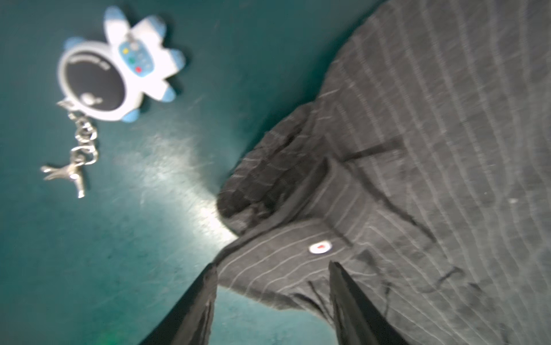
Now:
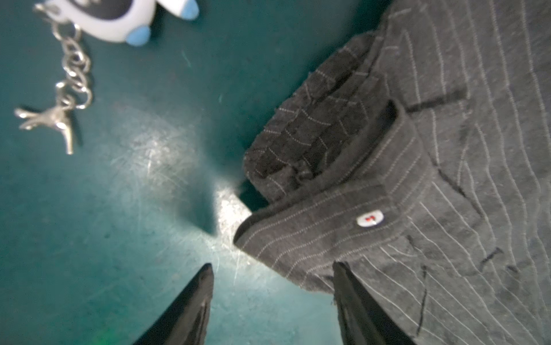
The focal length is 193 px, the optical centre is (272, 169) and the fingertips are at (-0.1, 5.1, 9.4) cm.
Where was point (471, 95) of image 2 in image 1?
[408, 142]
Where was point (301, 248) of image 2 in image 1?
[267, 273]
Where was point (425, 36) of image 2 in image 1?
[355, 106]
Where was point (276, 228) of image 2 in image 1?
[243, 260]
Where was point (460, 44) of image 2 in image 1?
[391, 106]
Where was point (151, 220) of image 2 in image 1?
[144, 244]
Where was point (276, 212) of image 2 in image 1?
[241, 245]
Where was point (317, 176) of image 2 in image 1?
[271, 216]
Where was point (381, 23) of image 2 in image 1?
[316, 99]
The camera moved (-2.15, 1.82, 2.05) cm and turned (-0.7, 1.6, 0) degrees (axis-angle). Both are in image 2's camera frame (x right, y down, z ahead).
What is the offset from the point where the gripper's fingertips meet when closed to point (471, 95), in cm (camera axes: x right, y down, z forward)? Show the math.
In image 1: (408, 142)
Lens distortion: small
With the camera's turn undone = (408, 142) rotated by (0.7, -1.6, 0) degrees = (400, 140)
Shift in x = 400 - 471 = -71 px
Pixels from centre = 400 - 272 = 128 px
Depth = (focal length * move right - pixels from centre * move ahead) / shift = (193 * (-2.15) - 128 * 2.05) / (-71) = (-414.95 - 262.4) / (-71) = -677.35 / (-71) = 9.5 cm
Right of the camera: about 9.9 cm
Down from the camera: about -3.4 cm
Offset = (right, down, depth) - fingertips = (9.9, -3.4, 9.5) - (-0.1, 5.1, 9.4) = (10.0, -8.5, 0.1) cm
Between the fingers? no
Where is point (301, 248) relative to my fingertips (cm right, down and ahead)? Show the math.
In image 1: (267, 273)
Lens distortion: small
With the camera's turn undone = (267, 273) rotated by (0.7, -1.6, 0) degrees = (262, 270)
Shift in x = 262 - 301 = -39 px
Pixels from centre = 262 - 272 = -10 px
Depth = (focal length * move right - pixels from centre * move ahead) / shift = (193 * (-2.15) - (-10) * 2.05) / (-39) = (-414.95 - (-20.5)) / (-39) = -394.45 / (-39) = 10.1 cm
Right of the camera: about 1.5 cm
Down from the camera: about 3.9 cm
Offset = (right, down, depth) - fingertips = (1.5, 3.9, 10.1) - (-0.1, 5.1, 9.4) = (1.6, -1.2, 0.7) cm
Between the fingers? maybe
